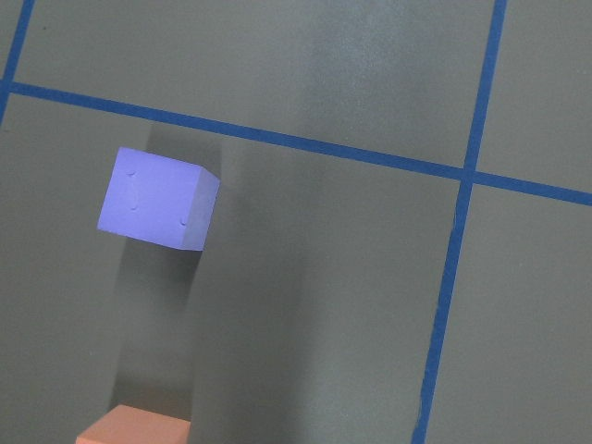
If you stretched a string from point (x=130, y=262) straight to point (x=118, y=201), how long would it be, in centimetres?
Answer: 7.6
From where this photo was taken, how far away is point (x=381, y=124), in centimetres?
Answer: 35.7
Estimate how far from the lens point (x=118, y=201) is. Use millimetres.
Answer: 299
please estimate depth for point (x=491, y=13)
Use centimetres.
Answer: 36.2
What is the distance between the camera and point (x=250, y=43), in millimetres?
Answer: 367
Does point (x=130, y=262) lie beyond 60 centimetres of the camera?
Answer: No.
